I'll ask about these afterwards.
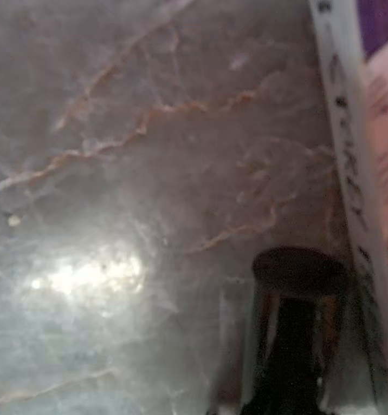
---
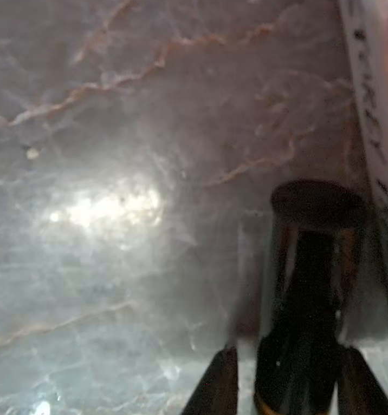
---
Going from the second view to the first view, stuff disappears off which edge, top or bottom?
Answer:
bottom
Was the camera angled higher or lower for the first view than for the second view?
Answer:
higher
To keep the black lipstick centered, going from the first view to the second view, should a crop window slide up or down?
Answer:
up
